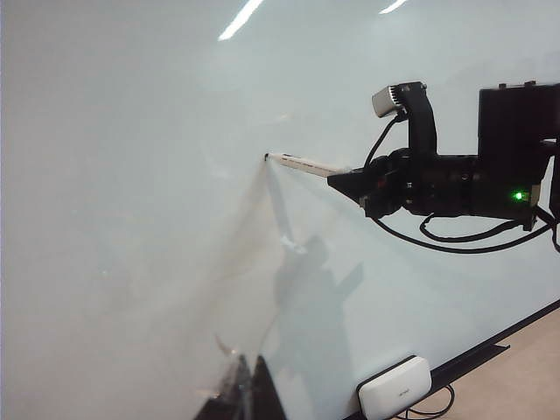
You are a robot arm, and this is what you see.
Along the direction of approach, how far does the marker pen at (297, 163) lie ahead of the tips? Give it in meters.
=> 0.401 m
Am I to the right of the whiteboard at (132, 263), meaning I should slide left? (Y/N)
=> Y
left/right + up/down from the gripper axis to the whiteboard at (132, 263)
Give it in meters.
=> 0.180 m to the left, 0.208 m down
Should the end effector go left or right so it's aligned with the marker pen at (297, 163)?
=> right
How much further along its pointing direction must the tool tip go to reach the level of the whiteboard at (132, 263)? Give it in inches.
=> 12.7 in
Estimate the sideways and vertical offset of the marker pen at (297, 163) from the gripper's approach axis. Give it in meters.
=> 0.018 m to the right, 0.110 m down
